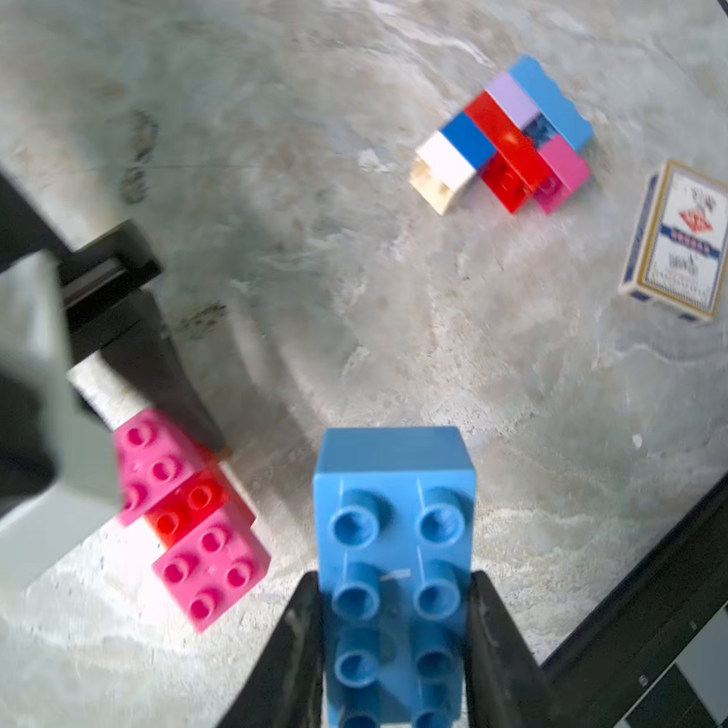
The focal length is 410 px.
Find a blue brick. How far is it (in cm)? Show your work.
Pixel: (394, 476)
Edges: (320, 577), (469, 577)
Span in pixels = 469 - 320 = 149 px
Real span ≈ 3.0 cm
Depth = focal length * real span / span in pixels = 410 * 3.0 / 149 = 8.3 cm
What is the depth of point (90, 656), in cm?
21.7
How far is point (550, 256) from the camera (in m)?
0.275
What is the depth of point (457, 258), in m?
0.266
